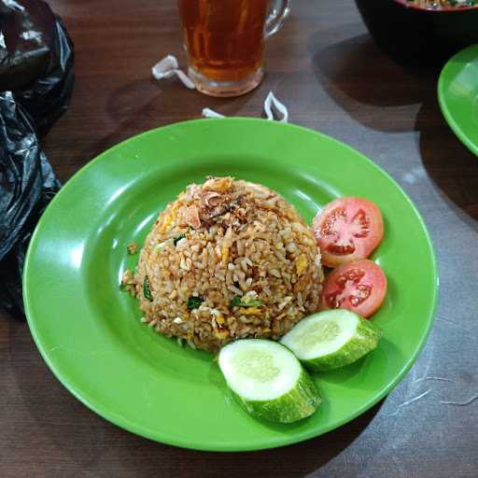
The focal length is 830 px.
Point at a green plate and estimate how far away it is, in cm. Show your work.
Location: (152, 359)
Edge pixels: (26, 303), (432, 253)
Apparent size = sqrt((432 - 26)**2 + (303 - 253)**2) = 409 px
True size ~ 24.7 cm
Depth = focal length * true size / apparent size = 830 * 24.7 / 409 = 50.1 cm
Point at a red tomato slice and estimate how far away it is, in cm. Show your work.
Location: (347, 230)
Edge pixels: (320, 251), (377, 207)
Apparent size = sqrt((377 - 320)**2 + (251 - 207)**2) = 72 px
True size ~ 4.6 cm
Depth = focal length * true size / apparent size = 830 * 4.6 / 72 = 53.0 cm
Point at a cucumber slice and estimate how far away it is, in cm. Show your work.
Location: (268, 380)
Edge pixels: (223, 347), (312, 413)
Apparent size = sqrt((312 - 223)**2 + (413 - 347)**2) = 111 px
True size ~ 5.8 cm
Depth = focal length * true size / apparent size = 830 * 5.8 / 111 = 43.4 cm
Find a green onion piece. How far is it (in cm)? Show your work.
Location: (246, 303)
Edge pixels: (231, 302), (263, 303)
Apparent size = sqrt((263 - 231)**2 + (303 - 302)**2) = 32 px
True size ~ 1.9 cm
Depth = focal length * true size / apparent size = 830 * 1.9 / 32 = 49.3 cm
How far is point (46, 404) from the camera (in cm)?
48.6
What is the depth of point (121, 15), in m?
0.762
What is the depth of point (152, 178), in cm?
56.8
